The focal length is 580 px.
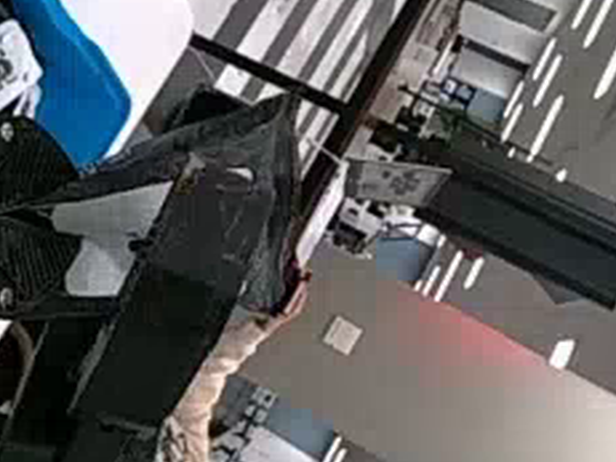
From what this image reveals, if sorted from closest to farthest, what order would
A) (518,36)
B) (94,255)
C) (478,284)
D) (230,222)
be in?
(230,222) → (94,255) → (478,284) → (518,36)

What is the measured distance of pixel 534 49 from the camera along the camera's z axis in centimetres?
943.2

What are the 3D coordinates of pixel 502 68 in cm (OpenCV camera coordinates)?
(313.8, -265.6, 958.2)

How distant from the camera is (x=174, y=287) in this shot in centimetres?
15.9

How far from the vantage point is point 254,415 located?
7.62m

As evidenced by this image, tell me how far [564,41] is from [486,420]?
8004 millimetres

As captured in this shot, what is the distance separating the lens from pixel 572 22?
8.96 m

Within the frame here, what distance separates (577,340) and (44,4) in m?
4.43

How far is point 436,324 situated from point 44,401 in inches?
96.87

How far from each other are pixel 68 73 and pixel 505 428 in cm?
237.4

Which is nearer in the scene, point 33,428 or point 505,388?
point 33,428

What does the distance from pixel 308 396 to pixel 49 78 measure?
7.284ft

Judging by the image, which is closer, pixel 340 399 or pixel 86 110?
pixel 86 110

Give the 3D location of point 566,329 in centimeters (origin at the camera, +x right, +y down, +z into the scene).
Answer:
(190.2, 73.0, 445.9)

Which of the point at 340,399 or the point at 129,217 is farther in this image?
the point at 340,399

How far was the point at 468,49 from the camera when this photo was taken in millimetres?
9549

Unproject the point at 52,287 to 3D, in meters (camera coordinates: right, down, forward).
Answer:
(-0.082, 0.018, 0.179)

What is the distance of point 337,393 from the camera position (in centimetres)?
253.5

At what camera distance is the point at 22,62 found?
42.9cm

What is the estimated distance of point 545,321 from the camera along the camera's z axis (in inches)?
189.58

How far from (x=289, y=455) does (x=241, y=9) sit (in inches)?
246.62

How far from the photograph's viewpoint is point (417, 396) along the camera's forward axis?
250.1 cm

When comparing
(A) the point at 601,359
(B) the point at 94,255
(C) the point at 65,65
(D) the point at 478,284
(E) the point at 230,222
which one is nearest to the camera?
(E) the point at 230,222
